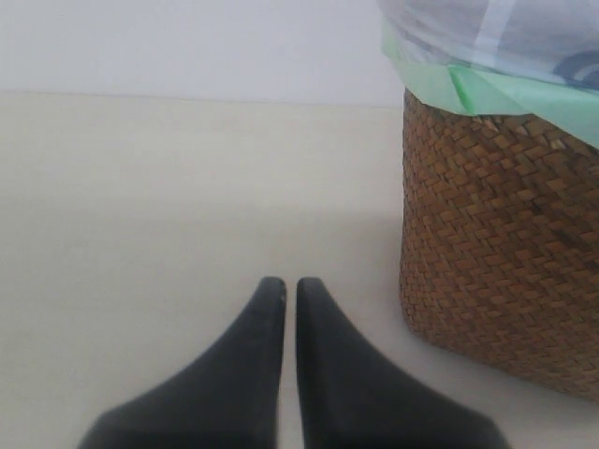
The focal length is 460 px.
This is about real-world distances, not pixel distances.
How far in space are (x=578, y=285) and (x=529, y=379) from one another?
4.27 inches

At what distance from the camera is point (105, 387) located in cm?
29.5

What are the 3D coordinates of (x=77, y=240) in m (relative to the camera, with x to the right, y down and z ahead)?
(-0.195, 0.033, 0.410)

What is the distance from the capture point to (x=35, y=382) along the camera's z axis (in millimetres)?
297

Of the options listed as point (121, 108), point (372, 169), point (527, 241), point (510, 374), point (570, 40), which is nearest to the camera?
point (570, 40)

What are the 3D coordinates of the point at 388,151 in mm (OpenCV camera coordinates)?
(111, -64, 559)

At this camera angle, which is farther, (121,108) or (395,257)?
(121,108)

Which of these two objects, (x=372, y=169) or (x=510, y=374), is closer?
(x=510, y=374)

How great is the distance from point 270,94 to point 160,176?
226 mm

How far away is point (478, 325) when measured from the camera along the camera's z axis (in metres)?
0.279

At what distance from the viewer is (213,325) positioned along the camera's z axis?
0.338 m

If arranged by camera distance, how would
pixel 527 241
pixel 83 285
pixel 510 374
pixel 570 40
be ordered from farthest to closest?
pixel 83 285, pixel 510 374, pixel 527 241, pixel 570 40

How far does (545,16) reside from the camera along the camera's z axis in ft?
0.580

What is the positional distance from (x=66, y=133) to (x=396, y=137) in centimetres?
41.0

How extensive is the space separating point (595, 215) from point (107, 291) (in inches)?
12.91

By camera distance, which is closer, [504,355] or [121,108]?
[504,355]

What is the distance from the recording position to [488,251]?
0.239 metres

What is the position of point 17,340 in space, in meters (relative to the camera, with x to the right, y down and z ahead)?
(-0.195, 0.095, 0.324)

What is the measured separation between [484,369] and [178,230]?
0.898 ft

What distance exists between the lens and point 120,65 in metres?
0.639

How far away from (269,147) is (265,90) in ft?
0.425

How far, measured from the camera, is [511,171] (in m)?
0.203

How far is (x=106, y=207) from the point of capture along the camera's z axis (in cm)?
45.0
